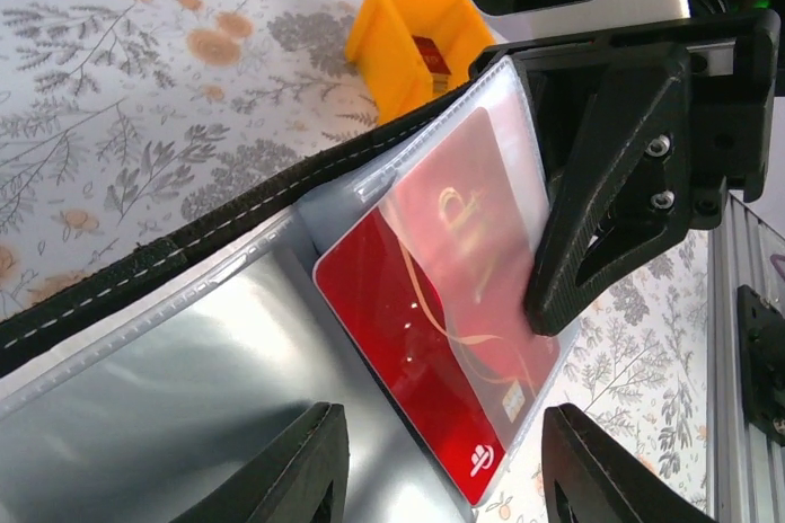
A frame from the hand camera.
(1) wrist cam says up or down from the gripper's centerline for the red credit card located at (420, 277)?
Solution: up
(2) What's the left-right separation from the fingertips to the red credit card located at (420, 277)?
Solution: 0.005 m left
(3) Along the gripper's forward direction, how far do the fingertips have left to the red credit card located at (420, 277)?
Solution: about 0.013 m
